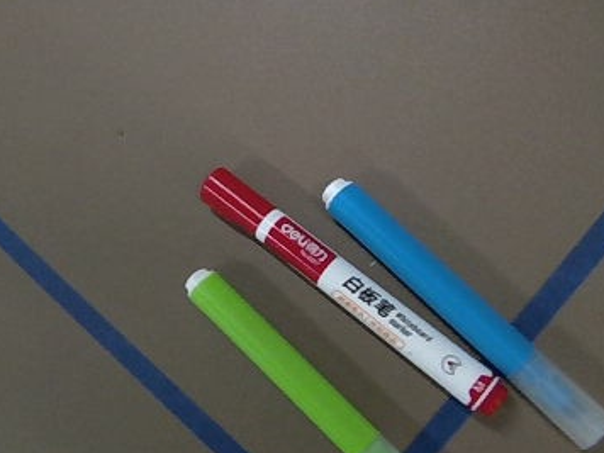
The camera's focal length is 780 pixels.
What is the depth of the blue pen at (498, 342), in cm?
27.7
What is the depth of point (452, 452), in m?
0.29
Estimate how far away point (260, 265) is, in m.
0.33
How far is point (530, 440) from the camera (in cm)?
28.7
